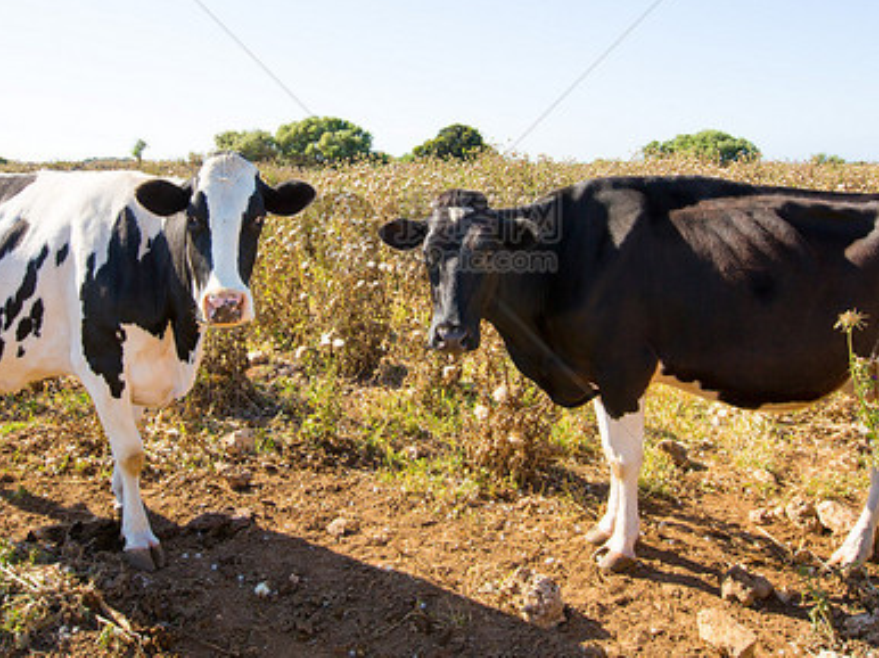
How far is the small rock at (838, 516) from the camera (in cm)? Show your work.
Endpoints: (817, 503), (851, 528)
True span ~ 25.9 cm
Span in the image = sqrt((851 - 817)**2 + (528 - 503)**2) = 42 px
Focal length ~ 730 px
Distance from the camera = focal length * true span / span in the image = 730 * 25.9 / 42 = 450.2 cm
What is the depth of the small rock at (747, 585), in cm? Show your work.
Endpoints: (720, 587), (775, 587)
True span ~ 28.3 cm
Span in the image = 775 - 720 = 55 px
Distance from the camera = focal length * true span / span in the image = 730 * 28.3 / 55 = 375.6 cm
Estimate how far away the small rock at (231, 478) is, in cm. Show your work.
Endpoints: (214, 473), (253, 482)
True span ~ 27.2 cm
Span in the image = sqrt((253 - 214)**2 + (482 - 473)**2) = 40 px
Distance from the camera = focal length * true span / span in the image = 730 * 27.2 / 40 = 496.4 cm
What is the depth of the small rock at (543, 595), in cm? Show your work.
Endpoints: (540, 573), (540, 627)
True span ~ 26.5 cm
Span in the image = 627 - 573 = 54 px
Distance from the camera = focal length * true span / span in the image = 730 * 26.5 / 54 = 358.2 cm
